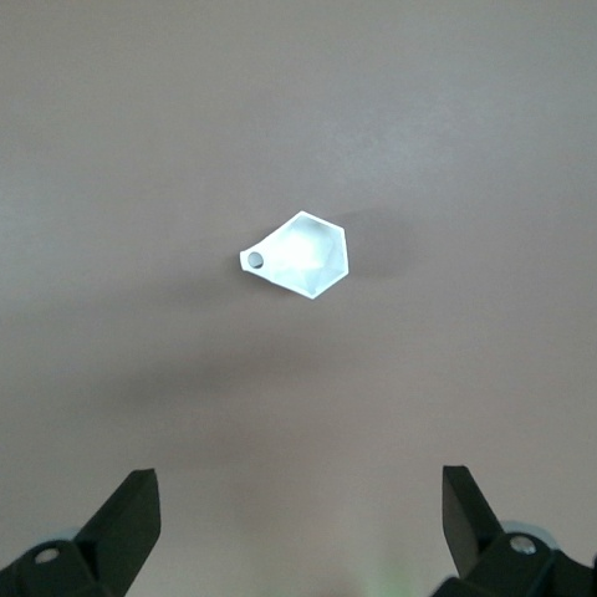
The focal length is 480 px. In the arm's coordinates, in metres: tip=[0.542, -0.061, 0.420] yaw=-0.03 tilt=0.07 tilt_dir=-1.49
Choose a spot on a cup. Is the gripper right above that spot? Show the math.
Cup: pixel (306, 255)
Where the gripper would land: (316, 292)
Error right in the image ≈ -0.010 m
Error up in the image ≈ 0.040 m
Image right, in the arm's axes = (cos(yaw), sin(yaw)) = (cos(-0.03), sin(-0.03)) = (1.000, -0.030)
Image up, in the arm's axes = (-sin(yaw), cos(yaw)) = (0.030, 1.000)
Move = error right × image right + error up × image up = -0.010 × (1.000, -0.030) + 0.040 × (0.030, 1.000) = (-0.009, 0.040) m
Target = tip + move = (0.542, -0.061) + (-0.009, 0.040) = (0.533, -0.021) m
Length of the move = √((-0.009)² + 0.040²) = 0.041 m
Lined up (within 0.02 m)? 0.041 ≥ 0.02, so no
